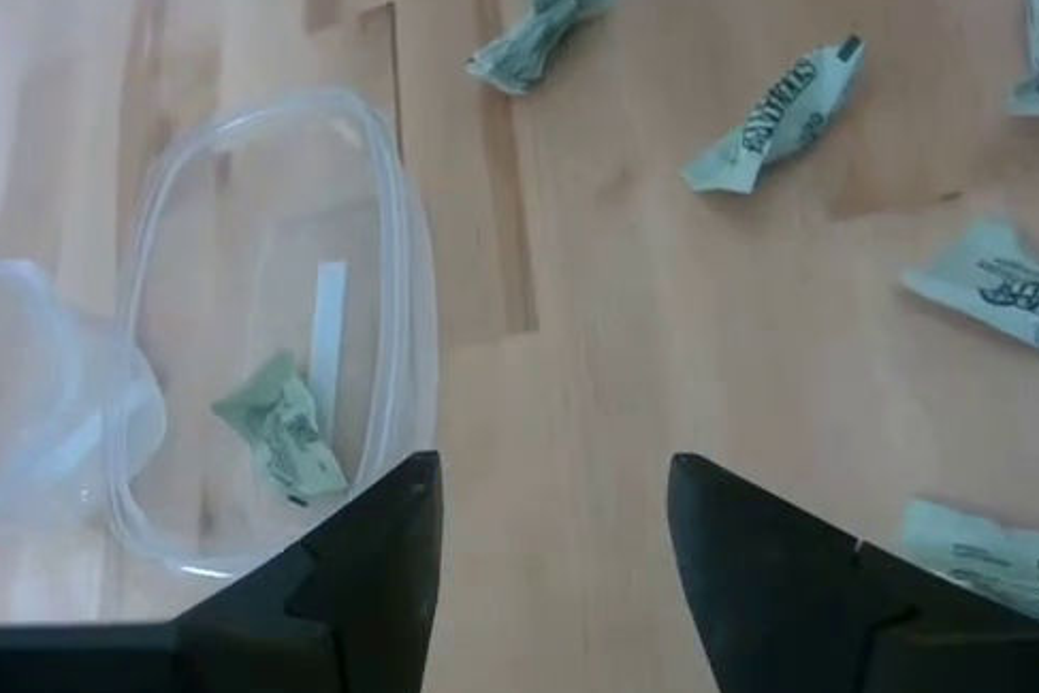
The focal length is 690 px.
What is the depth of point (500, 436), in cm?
21.2
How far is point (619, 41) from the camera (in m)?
0.236
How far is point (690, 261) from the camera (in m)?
0.206
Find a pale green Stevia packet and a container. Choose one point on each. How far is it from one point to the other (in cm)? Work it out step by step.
Pale green Stevia packet: pixel (803, 101), depth ≈ 19.7 cm
Container: pixel (282, 250), depth ≈ 26.3 cm
Offset across the image ≈ 17.2 cm
Depth offset = 26.3 - 19.7 = 6.6 cm
Straight-line distance = √(offset across the image² + depth offset²) = √(17.2² + 6.6²) = 18.4 cm
